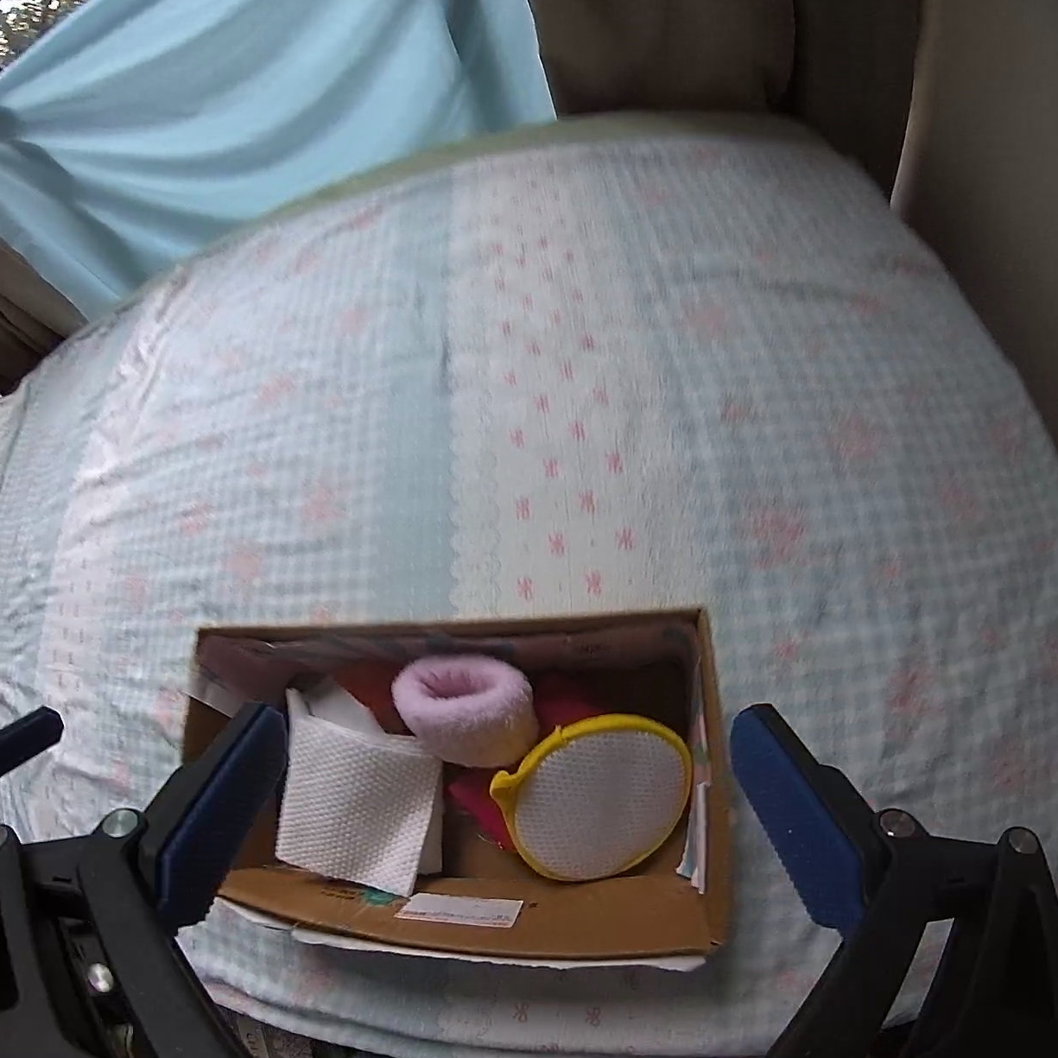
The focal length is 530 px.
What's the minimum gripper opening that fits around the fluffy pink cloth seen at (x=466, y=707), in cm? 7.0
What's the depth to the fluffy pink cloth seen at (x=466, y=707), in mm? 255
